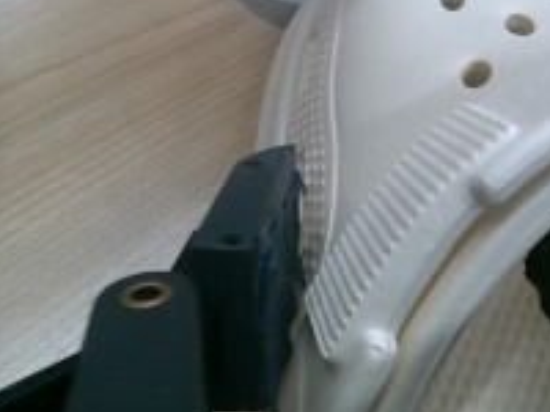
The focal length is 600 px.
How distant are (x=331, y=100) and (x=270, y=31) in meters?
0.094

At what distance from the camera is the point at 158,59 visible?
18.3cm

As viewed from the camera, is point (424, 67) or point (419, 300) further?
point (424, 67)

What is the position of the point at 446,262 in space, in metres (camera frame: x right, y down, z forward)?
(0.021, 0.007, 0.070)

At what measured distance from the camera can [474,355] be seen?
0.151m

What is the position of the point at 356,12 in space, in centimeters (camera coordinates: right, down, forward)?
(1.6, -3.7, 11.3)

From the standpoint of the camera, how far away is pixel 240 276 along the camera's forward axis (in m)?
0.075

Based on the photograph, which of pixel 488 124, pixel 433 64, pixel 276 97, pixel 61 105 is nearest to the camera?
pixel 488 124

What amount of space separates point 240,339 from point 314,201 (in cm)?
3.0

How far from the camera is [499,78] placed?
0.088 meters

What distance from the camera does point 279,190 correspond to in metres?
0.090

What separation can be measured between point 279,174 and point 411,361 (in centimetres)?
3.7

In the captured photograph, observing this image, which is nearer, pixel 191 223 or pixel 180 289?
pixel 180 289

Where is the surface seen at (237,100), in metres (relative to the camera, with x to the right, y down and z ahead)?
(-0.010, -0.031, 0.179)

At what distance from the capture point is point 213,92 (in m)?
0.180

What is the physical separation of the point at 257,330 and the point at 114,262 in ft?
0.288

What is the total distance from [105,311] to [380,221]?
3.4 cm

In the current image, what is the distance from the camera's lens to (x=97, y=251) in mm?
156

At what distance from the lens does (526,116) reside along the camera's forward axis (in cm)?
6.4

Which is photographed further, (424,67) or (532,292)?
(532,292)

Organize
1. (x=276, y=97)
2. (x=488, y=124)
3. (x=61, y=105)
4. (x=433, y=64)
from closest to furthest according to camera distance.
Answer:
(x=488, y=124), (x=433, y=64), (x=276, y=97), (x=61, y=105)

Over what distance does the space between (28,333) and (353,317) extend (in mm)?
100

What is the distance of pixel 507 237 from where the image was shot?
6.8cm
